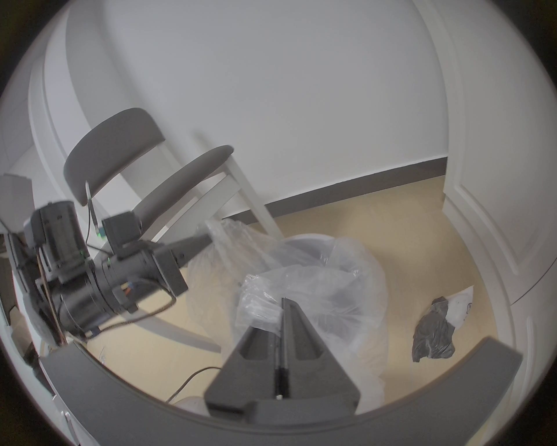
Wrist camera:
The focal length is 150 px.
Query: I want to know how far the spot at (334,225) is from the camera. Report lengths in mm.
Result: Its depth is about 581 mm.
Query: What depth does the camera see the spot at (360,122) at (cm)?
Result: Roughly 42.9 cm from the viewpoint.
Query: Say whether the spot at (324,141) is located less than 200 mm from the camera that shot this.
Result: no
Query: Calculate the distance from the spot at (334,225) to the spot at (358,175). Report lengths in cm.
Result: 23.9 cm or so.
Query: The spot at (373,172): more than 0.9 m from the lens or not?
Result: no
